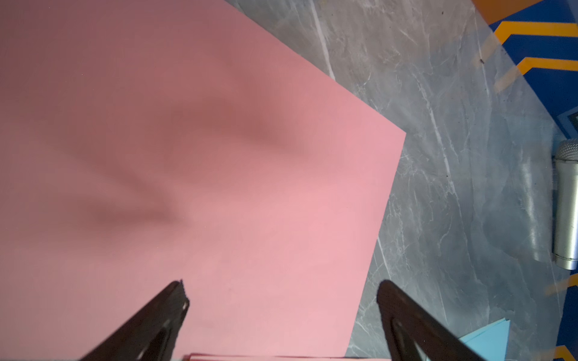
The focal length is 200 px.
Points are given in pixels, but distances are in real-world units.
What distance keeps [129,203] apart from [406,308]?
0.14m

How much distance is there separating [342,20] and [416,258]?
0.770 feet

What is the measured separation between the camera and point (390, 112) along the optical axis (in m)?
0.19

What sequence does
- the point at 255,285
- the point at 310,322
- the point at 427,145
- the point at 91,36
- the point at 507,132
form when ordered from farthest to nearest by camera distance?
the point at 507,132 > the point at 427,145 > the point at 310,322 > the point at 255,285 > the point at 91,36

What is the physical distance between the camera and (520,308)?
1.155ft

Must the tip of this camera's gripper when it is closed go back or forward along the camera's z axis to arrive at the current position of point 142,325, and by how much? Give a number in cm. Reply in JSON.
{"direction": "back", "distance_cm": 2.8}

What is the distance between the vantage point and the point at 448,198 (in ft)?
0.80

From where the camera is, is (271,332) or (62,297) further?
(271,332)

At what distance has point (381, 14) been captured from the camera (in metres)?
0.18

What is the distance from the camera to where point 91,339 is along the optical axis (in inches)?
4.32

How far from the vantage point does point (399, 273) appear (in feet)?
0.70

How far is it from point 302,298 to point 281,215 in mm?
69

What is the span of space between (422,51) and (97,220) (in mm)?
299

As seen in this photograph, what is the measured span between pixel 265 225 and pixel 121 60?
124mm

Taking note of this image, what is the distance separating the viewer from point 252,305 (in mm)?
147

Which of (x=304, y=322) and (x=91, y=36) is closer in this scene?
(x=91, y=36)

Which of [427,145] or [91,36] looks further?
[427,145]

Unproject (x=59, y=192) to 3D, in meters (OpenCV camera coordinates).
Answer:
(-0.111, 0.007, 0.101)

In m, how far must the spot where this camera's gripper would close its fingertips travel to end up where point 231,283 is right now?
0.06

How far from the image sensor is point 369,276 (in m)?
0.20

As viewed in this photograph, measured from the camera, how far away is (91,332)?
11.0 centimetres

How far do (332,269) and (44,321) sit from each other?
18.0 centimetres

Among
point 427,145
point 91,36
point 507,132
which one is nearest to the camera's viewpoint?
point 91,36

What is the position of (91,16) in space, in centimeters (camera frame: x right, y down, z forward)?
(-9.6, -7.6, 10.2)

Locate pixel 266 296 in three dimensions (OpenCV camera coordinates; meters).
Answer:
(-0.012, 0.084, 0.151)

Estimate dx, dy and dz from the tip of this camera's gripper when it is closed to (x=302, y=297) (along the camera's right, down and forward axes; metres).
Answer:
(0.016, 0.041, 0.070)

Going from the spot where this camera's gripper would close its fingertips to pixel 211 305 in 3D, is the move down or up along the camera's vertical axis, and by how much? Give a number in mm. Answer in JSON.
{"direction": "down", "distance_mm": 30}
